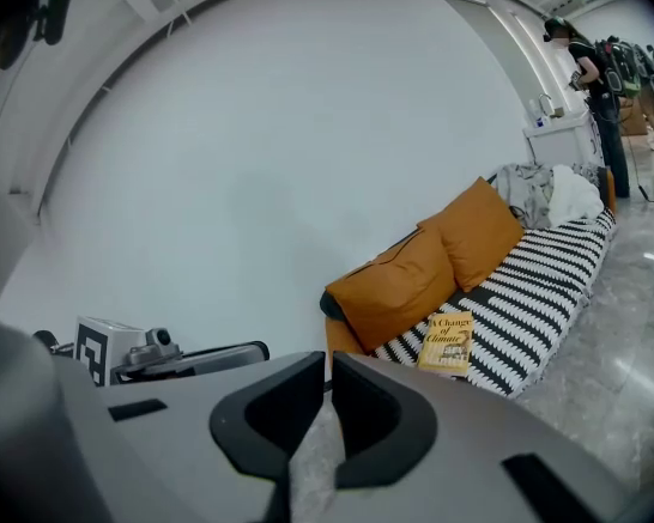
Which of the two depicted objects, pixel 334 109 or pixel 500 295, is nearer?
pixel 500 295

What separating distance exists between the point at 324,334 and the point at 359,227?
1.945 feet

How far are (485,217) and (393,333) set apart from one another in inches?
27.43

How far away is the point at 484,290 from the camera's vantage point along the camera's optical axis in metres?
0.604

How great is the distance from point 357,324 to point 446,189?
84.9 centimetres

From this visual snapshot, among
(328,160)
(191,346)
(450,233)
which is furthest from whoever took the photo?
(191,346)

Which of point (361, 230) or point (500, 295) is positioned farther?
point (361, 230)

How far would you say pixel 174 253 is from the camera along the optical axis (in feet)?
2.590

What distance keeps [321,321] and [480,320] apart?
28.43 inches

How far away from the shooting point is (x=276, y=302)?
0.886 meters

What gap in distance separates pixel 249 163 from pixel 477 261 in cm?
110.4

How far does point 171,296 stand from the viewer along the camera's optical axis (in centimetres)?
83.2

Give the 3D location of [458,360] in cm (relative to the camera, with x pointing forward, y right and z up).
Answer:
(43.4, 39.8, -30.3)

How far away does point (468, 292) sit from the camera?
656 millimetres

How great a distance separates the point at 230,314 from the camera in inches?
34.63

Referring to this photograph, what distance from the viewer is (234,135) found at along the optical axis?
70.8 cm

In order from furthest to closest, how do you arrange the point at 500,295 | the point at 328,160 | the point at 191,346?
the point at 191,346, the point at 328,160, the point at 500,295

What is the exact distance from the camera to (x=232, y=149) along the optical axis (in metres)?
0.722

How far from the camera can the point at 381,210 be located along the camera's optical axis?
0.841 metres

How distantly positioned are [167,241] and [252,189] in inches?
21.19

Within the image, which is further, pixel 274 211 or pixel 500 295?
pixel 274 211

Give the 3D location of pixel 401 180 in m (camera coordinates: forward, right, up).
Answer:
(0.820, 0.370, 0.408)

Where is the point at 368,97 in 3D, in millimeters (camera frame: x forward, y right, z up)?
(726, 202, 835)
